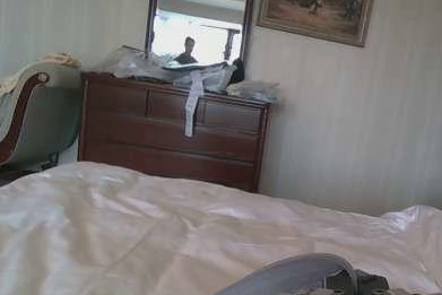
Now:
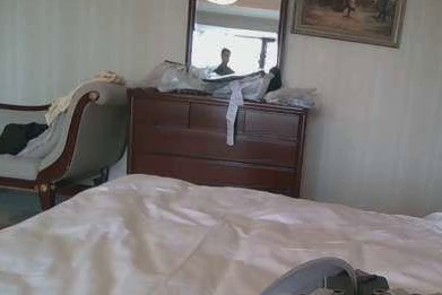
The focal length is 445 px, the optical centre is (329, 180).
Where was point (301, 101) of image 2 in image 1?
[263, 95]
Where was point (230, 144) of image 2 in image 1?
[188, 135]
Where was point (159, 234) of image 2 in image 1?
[103, 225]
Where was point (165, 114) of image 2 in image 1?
[121, 101]
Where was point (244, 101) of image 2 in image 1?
[205, 92]
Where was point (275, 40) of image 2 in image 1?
[239, 31]
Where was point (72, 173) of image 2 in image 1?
[17, 158]
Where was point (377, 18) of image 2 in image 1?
[343, 17]
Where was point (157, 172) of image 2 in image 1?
[110, 161]
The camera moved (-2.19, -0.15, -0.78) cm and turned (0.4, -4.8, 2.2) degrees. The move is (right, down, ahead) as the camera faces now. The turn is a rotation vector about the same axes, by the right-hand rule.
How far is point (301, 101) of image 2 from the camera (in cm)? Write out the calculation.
Match in image 1: (263, 95)
Lens distortion: small
Corrected for the turn = (263, 95) rotated by (-0.4, 4.8, -2.2) degrees = (298, 101)
Disparity in x = 298 - 301 = -3 px, too small to triangulate
Depth ≈ 290.8 cm
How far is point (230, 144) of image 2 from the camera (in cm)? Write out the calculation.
Match in image 1: (188, 135)
Lens distortion: small
Corrected for the turn = (188, 135) rotated by (-0.4, 4.8, -2.2) degrees = (227, 144)
Disparity in x = 227 - 230 = -3 px, too small to triangulate
Depth ≈ 291.5 cm
